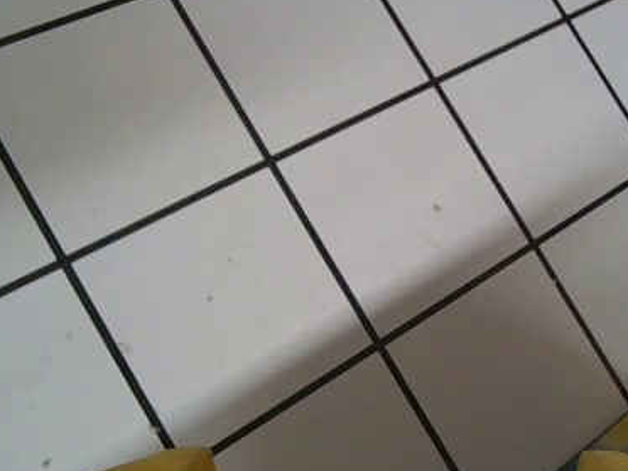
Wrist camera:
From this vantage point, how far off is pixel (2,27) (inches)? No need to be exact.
~12in
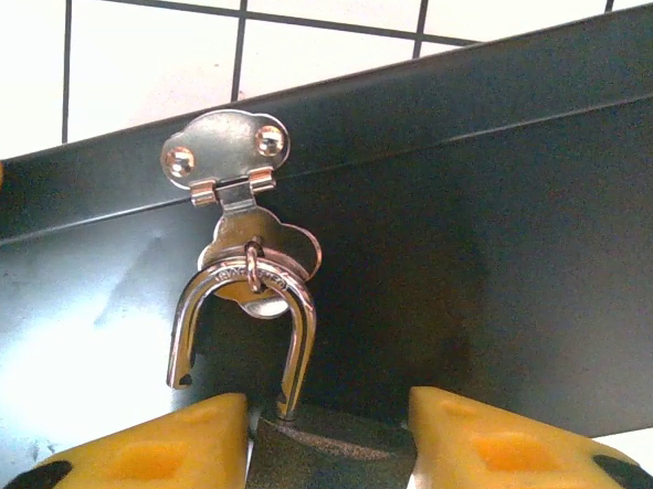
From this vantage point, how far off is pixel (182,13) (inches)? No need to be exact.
~10in
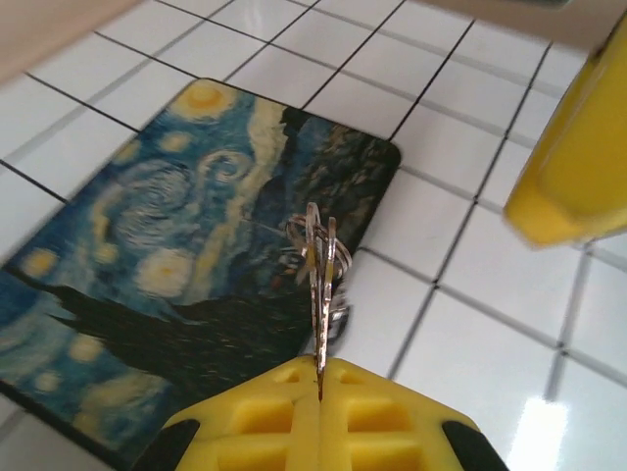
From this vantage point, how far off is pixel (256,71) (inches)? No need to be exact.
~18in
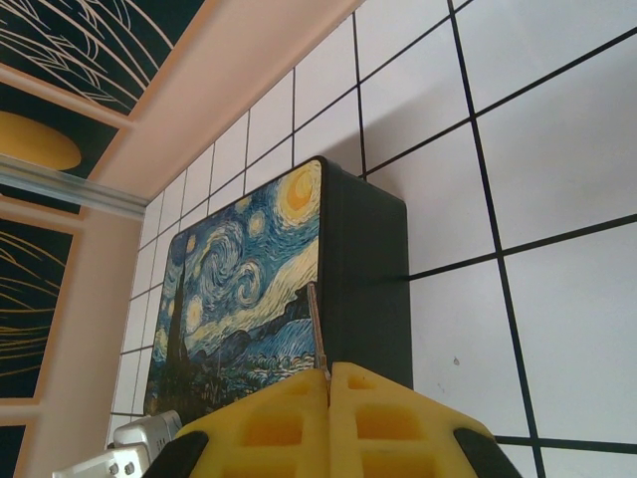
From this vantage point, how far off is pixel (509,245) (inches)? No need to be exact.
~9in
